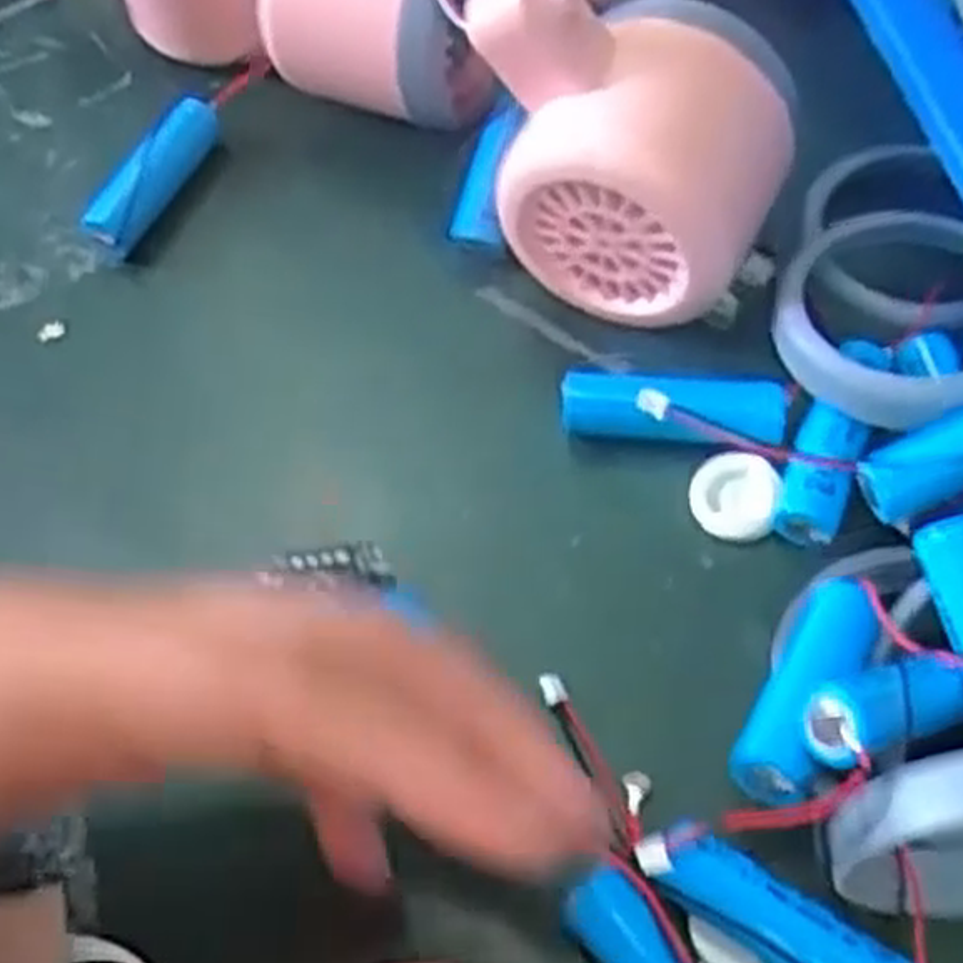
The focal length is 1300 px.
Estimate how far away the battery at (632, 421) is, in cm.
29.4
